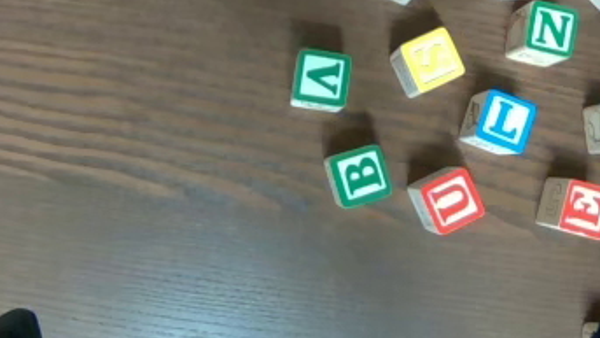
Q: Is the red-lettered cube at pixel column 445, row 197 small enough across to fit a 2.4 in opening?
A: Yes.
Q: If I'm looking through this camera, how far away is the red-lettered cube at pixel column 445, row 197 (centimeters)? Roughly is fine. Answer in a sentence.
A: From the viewpoint of this photo, the red-lettered cube at pixel column 445, row 197 is 32 cm away.
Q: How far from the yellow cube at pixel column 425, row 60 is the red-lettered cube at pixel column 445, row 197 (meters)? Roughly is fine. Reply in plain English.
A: Straight-line distance, the red-lettered cube at pixel column 445, row 197 to the yellow cube at pixel column 425, row 60: 0.08 m.
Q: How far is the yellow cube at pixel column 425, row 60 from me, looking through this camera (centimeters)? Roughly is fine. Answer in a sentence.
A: The depth of the yellow cube at pixel column 425, row 60 is 33 cm.
